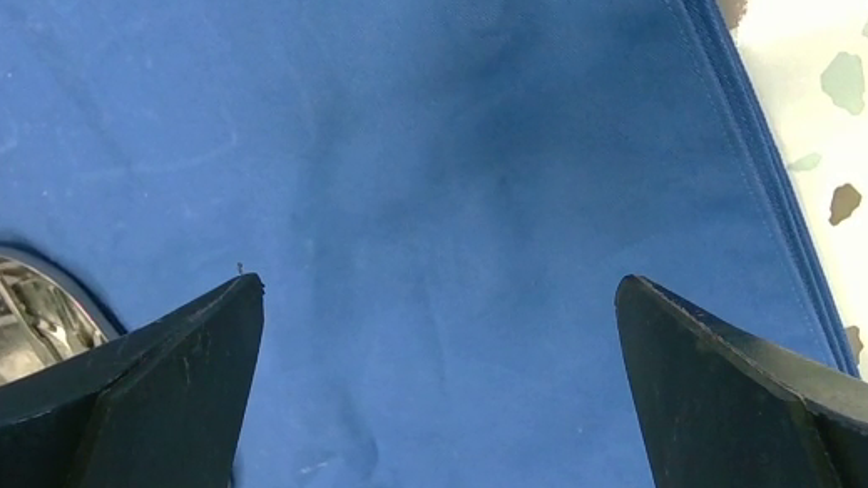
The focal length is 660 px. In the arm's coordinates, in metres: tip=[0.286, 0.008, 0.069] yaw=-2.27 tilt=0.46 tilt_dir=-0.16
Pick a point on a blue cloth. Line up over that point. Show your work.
Blue cloth: pixel (388, 54)
Spot straight below the gripper: (487, 187)
Error right in the image ≈ -0.029 m
Error up in the image ≈ 0.039 m
Image right, in the arm's axes = (cos(yaw), sin(yaw)) = (cos(-2.27), sin(-2.27)) = (-0.644, -0.765)
Image up, in the arm's axes = (-sin(yaw), cos(yaw)) = (0.765, -0.644)
Move = error right × image right + error up × image up = -0.029 × (-0.644, -0.765) + 0.039 × (0.765, -0.644) = (0.049, -0.003) m
Target = tip + move = (0.286, 0.008) + (0.049, -0.003) = (0.335, 0.005) m
Distance to move = √(0.049² + (-0.003)²) = 0.049 m
Lined up to begin with (within 0.02 m)? 0.049 ≥ 0.02, so no
